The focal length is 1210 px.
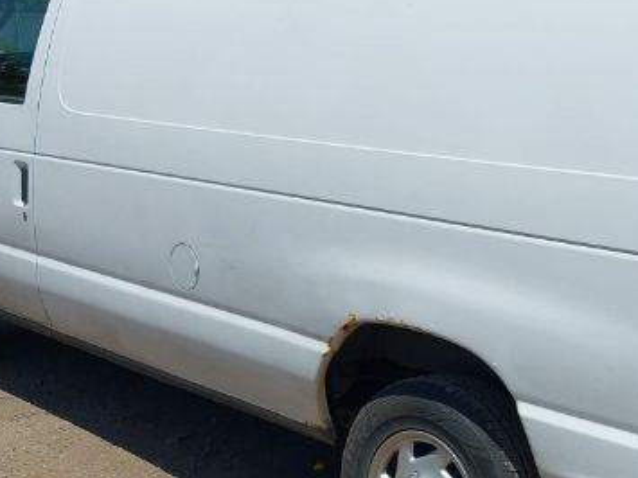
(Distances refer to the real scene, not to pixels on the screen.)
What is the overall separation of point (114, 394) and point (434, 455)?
113 inches

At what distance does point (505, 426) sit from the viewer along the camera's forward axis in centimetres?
357

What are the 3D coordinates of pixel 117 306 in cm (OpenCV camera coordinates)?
(-81, 27, 498)

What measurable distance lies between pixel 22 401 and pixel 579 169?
3791mm

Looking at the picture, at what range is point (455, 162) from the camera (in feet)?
11.7

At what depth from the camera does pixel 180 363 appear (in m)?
4.78

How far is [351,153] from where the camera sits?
3.90 metres

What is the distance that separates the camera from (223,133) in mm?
4366

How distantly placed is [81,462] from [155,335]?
912mm

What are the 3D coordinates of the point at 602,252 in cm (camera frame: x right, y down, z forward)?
(76, 4, 320)

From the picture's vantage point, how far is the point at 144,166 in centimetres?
472

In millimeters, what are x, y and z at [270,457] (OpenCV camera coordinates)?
(-217, 991, 5505)

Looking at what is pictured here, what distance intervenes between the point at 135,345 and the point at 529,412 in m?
2.06

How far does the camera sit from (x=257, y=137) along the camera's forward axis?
4230mm

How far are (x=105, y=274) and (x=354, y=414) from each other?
132cm

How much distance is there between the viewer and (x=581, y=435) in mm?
3291

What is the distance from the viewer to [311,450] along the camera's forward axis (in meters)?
5.63
